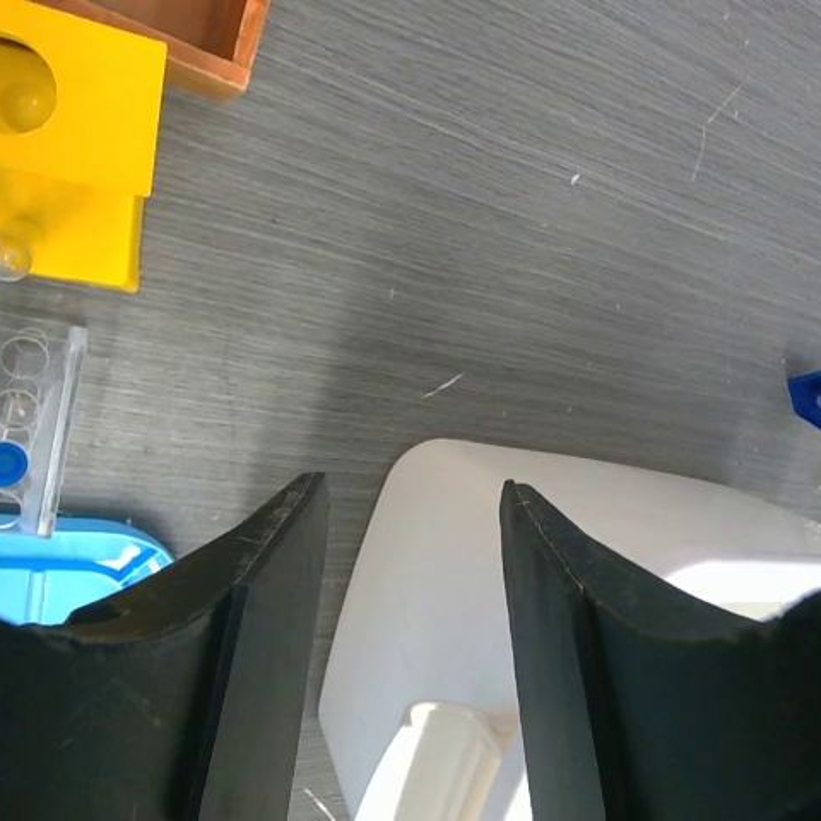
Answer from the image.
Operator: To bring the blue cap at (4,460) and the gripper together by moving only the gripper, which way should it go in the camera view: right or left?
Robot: Left
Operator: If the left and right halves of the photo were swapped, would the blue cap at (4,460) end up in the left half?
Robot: No
